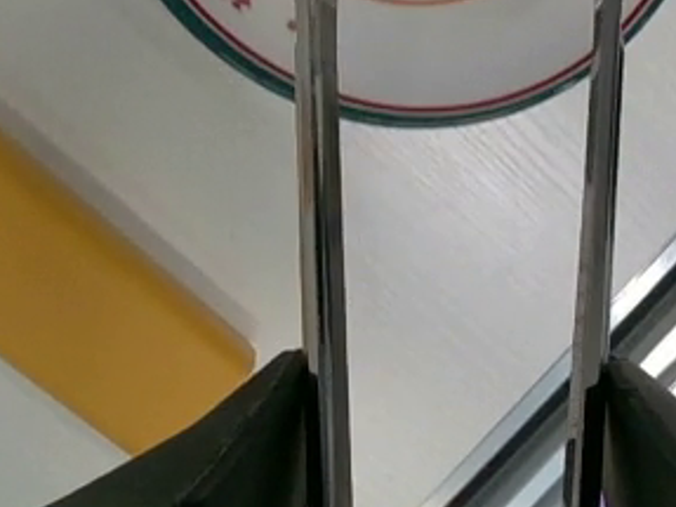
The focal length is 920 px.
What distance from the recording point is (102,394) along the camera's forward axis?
307 millimetres

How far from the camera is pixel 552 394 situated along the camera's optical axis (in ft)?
1.161

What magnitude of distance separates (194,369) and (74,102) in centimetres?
9.4

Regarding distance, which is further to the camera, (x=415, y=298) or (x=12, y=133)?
(x=415, y=298)

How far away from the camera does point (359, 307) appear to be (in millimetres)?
335

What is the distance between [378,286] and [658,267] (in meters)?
0.110

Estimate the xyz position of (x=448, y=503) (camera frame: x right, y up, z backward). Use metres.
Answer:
(0.044, -0.099, -0.360)

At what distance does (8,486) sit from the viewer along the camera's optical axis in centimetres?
33.9

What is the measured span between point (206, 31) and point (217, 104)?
33 mm

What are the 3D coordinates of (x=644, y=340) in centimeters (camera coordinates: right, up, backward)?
(12.1, -3.5, -35.2)

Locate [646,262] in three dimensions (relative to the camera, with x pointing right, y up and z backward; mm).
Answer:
(119, -4, -342)

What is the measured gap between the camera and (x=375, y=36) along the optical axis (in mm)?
304

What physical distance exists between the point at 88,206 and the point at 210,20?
7.5 centimetres

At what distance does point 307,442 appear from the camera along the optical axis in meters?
0.140

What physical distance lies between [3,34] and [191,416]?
0.441 ft

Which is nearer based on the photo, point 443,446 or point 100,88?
point 100,88

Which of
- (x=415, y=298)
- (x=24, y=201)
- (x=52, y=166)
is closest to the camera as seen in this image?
(x=24, y=201)

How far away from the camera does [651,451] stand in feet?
0.349

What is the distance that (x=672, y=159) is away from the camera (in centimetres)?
33.3

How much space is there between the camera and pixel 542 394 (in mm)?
353

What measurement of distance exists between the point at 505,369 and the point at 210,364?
112 millimetres

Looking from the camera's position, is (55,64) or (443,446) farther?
(443,446)

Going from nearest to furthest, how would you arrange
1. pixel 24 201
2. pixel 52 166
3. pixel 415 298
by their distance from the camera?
pixel 24 201 → pixel 52 166 → pixel 415 298
